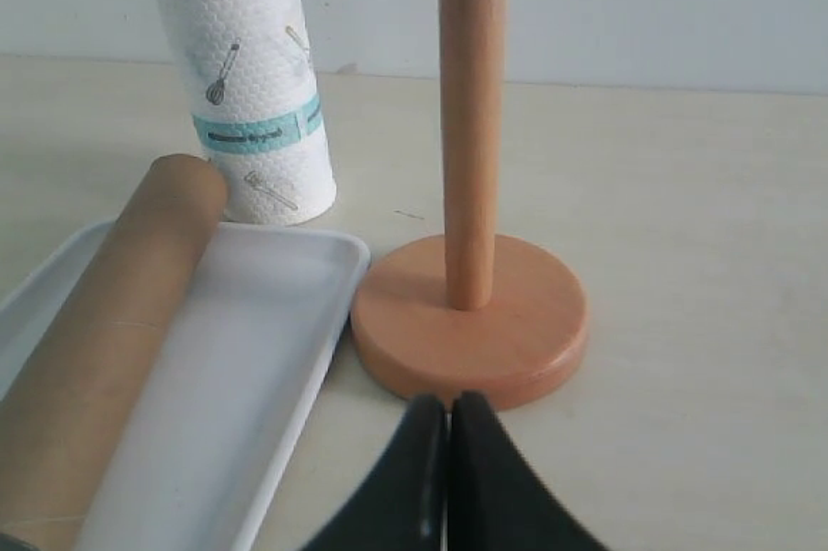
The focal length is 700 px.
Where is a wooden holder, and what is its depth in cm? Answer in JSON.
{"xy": [472, 301], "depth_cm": 36.3}
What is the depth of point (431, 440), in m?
0.098
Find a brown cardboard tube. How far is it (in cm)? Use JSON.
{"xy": [100, 335], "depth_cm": 31.8}
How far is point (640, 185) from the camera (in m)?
0.509
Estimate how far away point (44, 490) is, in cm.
26.3
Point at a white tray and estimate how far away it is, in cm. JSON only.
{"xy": [242, 373], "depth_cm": 36.1}
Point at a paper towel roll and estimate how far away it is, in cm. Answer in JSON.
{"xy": [251, 74], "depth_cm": 40.7}
